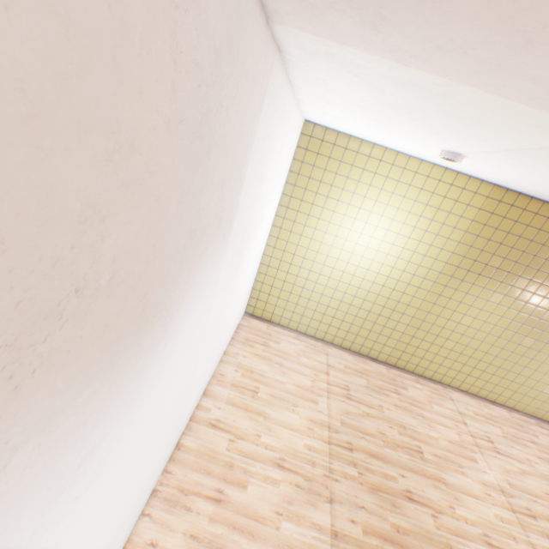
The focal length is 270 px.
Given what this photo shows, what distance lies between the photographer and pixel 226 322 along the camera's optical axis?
13.8ft

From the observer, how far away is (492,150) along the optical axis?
271cm

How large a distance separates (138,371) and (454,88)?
7.96 ft

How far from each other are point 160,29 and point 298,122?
157 inches

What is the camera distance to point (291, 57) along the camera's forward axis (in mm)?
2041

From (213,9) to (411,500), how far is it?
5.56 meters

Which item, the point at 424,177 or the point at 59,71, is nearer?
the point at 59,71

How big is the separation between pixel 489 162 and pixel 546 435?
6725 mm

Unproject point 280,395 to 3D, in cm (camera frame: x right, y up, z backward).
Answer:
(10, -215, -489)

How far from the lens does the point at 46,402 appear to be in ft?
2.83

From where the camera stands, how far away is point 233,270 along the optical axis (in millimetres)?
3311

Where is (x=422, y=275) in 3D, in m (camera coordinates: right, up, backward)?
(3.15, -0.03, -5.84)

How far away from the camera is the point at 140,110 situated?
2.68 feet

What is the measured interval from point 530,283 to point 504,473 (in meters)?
3.58

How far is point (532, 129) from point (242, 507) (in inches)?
177

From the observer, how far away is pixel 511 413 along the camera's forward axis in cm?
652

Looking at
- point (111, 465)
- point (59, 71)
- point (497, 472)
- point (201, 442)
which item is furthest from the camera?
point (497, 472)

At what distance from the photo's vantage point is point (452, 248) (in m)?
5.54

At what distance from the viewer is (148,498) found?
3045mm

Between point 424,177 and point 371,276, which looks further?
point 371,276

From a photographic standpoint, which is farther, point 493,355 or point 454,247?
point 493,355

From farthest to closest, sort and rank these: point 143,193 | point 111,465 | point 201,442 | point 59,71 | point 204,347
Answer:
point 201,442 > point 204,347 > point 111,465 > point 143,193 > point 59,71

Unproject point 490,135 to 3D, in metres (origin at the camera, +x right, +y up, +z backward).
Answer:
(1.77, 1.14, -2.25)
